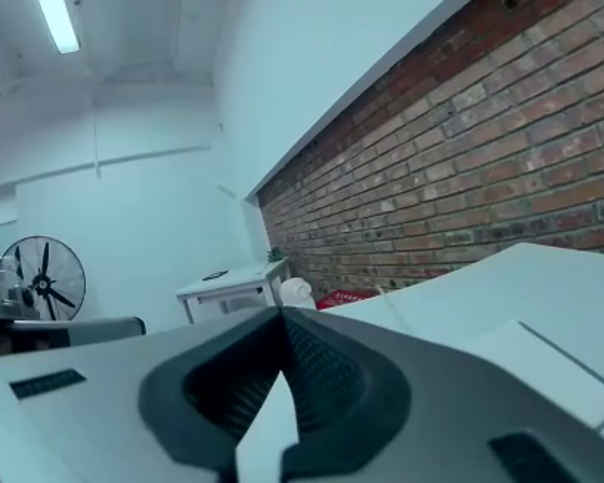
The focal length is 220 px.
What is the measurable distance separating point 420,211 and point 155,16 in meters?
2.67

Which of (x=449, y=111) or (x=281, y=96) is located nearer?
(x=449, y=111)

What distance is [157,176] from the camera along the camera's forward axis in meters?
1.95

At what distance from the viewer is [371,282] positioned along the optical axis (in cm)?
114.9

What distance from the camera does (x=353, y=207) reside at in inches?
43.43

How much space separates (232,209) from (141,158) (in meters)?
1.14

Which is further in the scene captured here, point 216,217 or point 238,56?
point 216,217

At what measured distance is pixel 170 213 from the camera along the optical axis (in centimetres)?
200.4

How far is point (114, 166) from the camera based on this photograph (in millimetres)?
1741

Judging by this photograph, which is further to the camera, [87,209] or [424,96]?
[87,209]

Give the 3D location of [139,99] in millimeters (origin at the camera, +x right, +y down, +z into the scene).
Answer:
(-1888, -1577, 1848)

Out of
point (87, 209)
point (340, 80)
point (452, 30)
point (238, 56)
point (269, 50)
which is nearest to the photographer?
point (452, 30)

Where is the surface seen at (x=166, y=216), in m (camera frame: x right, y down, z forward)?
(-1.353, -0.214, 1.983)

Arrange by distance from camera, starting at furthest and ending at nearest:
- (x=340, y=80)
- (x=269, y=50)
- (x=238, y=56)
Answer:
(x=238, y=56) → (x=269, y=50) → (x=340, y=80)

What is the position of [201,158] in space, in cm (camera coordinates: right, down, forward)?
(-111.3, -89.2, 218.9)

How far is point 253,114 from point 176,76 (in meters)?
1.66

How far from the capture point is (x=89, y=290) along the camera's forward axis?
1.60m

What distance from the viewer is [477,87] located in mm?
463

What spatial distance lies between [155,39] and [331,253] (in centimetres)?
267.3

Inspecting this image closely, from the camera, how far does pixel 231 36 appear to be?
143.1 cm

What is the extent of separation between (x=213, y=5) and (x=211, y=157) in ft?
5.20

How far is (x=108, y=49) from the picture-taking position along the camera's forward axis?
1.24m

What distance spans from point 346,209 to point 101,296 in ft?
7.46
